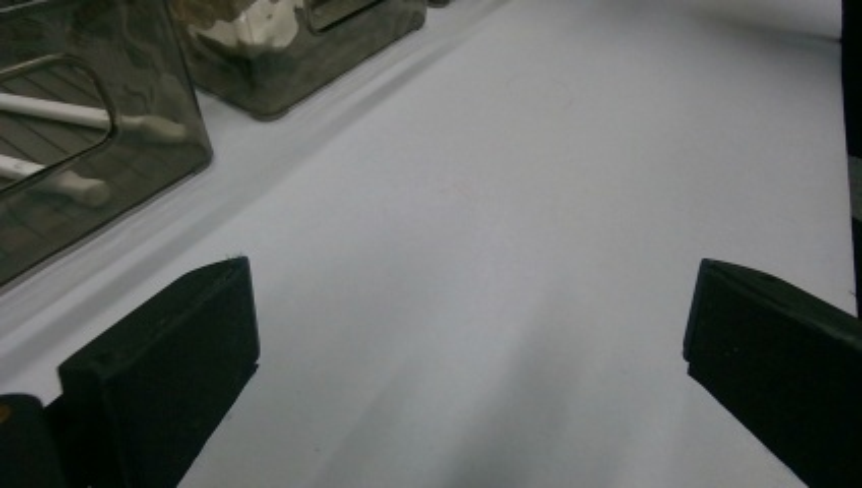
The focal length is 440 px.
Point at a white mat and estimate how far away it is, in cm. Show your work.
Pixel: (529, 204)
Opposite edges: (88, 244), (848, 244)
Size in pixels = 848 - 88 = 760 px
True size ~ 32.7 cm
Distance = focal length * true size / size in pixels = 440 * 32.7 / 760 = 18.9 cm
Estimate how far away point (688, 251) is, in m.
0.19
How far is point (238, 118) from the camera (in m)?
0.22
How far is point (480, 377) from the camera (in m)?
0.15
